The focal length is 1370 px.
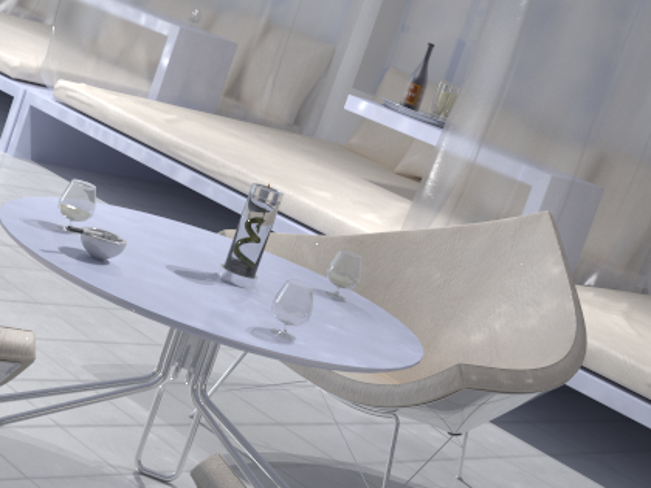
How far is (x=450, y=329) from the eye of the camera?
353 cm

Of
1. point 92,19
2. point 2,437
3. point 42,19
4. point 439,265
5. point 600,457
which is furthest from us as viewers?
point 42,19

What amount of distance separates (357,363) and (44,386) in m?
1.24

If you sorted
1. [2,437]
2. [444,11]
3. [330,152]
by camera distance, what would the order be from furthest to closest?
[444,11], [330,152], [2,437]

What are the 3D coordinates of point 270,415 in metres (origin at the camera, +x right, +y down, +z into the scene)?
(-0.15, 0.45, 3.71)

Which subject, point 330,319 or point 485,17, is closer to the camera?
point 330,319

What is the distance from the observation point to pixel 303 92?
729 cm

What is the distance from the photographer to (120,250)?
7.75 ft

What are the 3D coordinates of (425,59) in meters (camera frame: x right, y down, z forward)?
(0.43, -0.79, 5.87)

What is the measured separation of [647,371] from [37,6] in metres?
5.62

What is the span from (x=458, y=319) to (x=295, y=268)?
767mm

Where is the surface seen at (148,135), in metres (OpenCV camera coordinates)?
(-0.71, -0.43, 5.47)

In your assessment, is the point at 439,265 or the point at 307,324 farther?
the point at 439,265

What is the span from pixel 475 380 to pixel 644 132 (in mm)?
2773

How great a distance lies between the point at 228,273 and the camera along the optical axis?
2.55m

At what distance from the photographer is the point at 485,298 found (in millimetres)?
3544

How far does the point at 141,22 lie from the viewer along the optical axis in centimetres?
628

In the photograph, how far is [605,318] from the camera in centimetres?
455

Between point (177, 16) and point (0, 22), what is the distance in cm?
150

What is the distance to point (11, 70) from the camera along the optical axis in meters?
6.06

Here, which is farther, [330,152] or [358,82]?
[358,82]

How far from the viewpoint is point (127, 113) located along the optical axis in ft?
18.3

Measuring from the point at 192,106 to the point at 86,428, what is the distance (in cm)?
377
